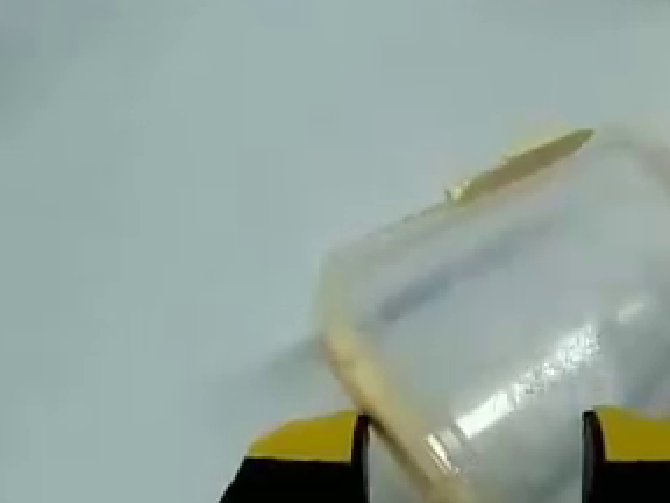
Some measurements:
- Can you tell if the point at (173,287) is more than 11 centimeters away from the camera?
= yes
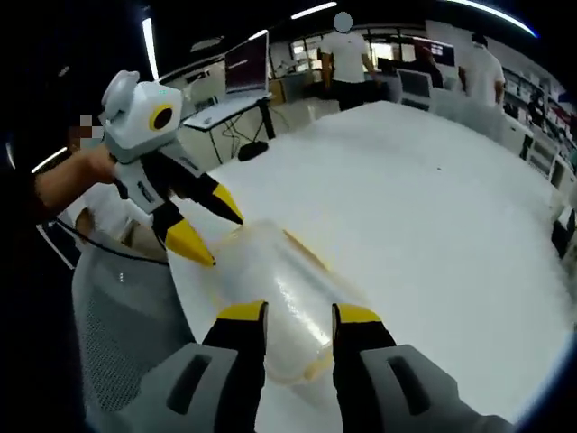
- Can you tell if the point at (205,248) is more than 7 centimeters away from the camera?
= yes
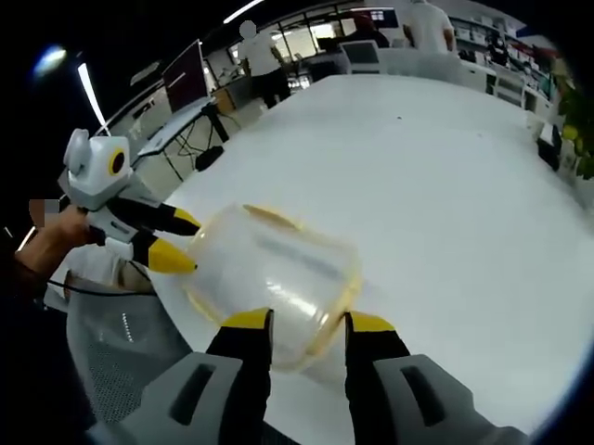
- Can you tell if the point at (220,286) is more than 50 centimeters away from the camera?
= no
